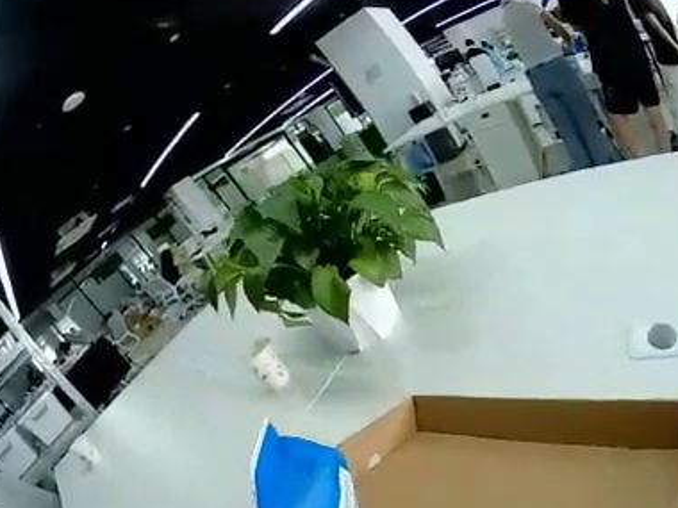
> Tell me how far into the scene the spot at pixel (124, 407) sits, measured from the camera.
From where the picture was taken, the spot at pixel (124, 407) is about 105.7 centimeters away.
> For the spot at pixel (148, 287) and the spot at pixel (168, 403), whose distance to the camera is larger?
Between the spot at pixel (148, 287) and the spot at pixel (168, 403), the greater distance from the camera belongs to the spot at pixel (148, 287).
> Give an estimate of the distance between the spot at pixel (168, 403) and the spot at pixel (289, 400).
Straight-line distance, the spot at pixel (168, 403) to the spot at pixel (289, 400): 48.7 centimeters.
> How far from the camera would you say the spot at pixel (421, 327) is?
The range from the camera to the spot at pixel (421, 327) is 58.5 centimeters.
